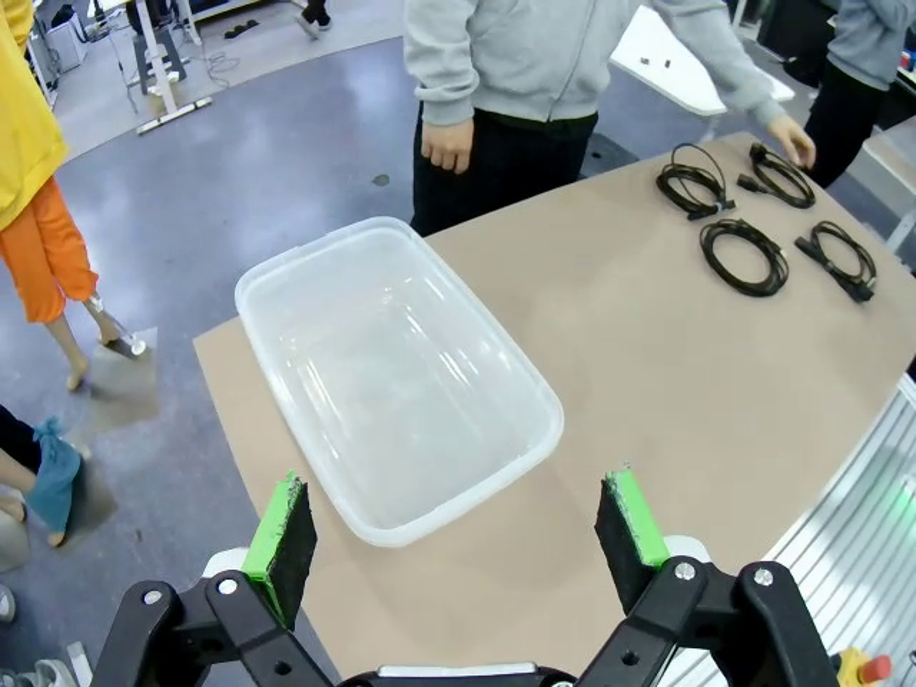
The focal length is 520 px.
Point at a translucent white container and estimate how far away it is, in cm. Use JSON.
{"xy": [418, 411], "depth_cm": 56.3}
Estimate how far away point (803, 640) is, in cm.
6.7
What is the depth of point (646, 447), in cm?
55.1
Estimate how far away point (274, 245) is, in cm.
194.7
